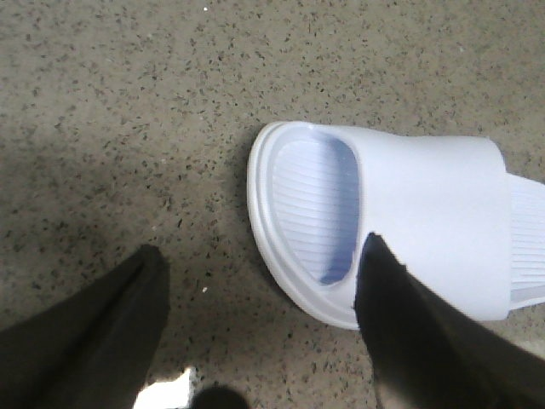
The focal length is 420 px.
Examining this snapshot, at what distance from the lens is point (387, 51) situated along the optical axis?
280 millimetres

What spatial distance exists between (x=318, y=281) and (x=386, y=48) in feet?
0.559

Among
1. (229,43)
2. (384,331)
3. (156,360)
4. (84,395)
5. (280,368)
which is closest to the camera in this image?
(84,395)

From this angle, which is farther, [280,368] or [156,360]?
[280,368]

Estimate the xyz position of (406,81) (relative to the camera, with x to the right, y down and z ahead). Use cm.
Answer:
(8.9, -7.0, 28.1)

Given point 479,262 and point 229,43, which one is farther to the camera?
point 229,43

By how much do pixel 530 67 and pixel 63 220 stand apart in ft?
1.191

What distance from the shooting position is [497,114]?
1.025 ft

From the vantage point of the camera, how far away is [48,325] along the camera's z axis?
0.073 meters

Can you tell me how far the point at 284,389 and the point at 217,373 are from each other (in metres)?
0.034

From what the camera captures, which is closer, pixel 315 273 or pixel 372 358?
pixel 372 358

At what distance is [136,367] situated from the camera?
0.309 ft

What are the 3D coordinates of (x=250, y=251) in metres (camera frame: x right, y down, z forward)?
(-0.011, 0.033, 0.206)

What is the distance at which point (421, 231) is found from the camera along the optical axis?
0.627ft

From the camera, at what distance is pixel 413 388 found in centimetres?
8.5

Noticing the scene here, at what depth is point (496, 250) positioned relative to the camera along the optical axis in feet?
0.639

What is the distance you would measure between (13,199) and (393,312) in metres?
0.152

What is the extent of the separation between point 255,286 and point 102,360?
0.422 ft

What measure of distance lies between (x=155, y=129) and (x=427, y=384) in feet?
0.528

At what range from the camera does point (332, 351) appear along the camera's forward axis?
8.26 inches

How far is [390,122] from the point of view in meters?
0.265

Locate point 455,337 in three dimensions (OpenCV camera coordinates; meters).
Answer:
(0.032, 0.027, 0.075)

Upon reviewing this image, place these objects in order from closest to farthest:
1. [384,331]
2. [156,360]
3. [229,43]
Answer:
1. [384,331]
2. [156,360]
3. [229,43]
